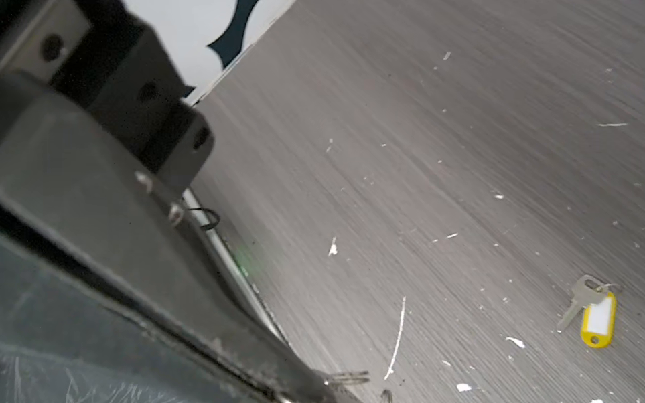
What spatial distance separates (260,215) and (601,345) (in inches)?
14.77

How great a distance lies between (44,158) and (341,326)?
40.7cm

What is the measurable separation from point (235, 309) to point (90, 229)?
0.032m

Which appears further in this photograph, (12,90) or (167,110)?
(167,110)

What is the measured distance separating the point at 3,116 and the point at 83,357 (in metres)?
0.047

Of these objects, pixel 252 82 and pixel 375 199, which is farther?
pixel 252 82

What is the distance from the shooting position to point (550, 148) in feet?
1.494

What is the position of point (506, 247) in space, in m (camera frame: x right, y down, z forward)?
(0.176, 0.044, 0.433)

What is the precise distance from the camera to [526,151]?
463 mm

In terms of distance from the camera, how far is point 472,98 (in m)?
0.509

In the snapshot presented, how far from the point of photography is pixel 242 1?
27.96 inches

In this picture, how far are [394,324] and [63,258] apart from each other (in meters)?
0.392

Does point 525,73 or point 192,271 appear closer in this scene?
point 192,271

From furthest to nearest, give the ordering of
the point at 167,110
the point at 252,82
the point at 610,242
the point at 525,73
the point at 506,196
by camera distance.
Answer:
the point at 252,82, the point at 525,73, the point at 506,196, the point at 610,242, the point at 167,110

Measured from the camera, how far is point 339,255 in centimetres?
49.6

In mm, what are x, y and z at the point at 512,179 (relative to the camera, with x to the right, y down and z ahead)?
(188, -18, 458)

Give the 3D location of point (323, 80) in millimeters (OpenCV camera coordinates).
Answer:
(0, -141, 601)

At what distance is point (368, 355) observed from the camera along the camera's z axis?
441 millimetres

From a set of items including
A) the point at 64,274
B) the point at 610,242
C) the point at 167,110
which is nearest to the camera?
the point at 64,274

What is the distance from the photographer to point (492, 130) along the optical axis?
0.486m

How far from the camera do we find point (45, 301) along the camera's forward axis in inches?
3.20

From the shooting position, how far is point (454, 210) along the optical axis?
0.466m

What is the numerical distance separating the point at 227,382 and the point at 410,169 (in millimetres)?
437
